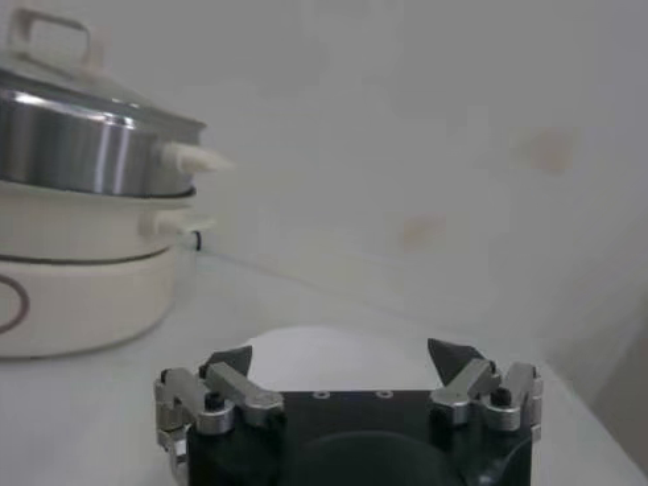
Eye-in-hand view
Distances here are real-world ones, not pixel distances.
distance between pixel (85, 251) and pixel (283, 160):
0.435 metres
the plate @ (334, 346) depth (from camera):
0.497 metres
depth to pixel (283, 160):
0.740 metres
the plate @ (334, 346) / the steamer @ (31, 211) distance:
0.323 metres
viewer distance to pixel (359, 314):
0.674 metres
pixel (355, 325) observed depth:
0.627 metres
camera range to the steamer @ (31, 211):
0.317 metres
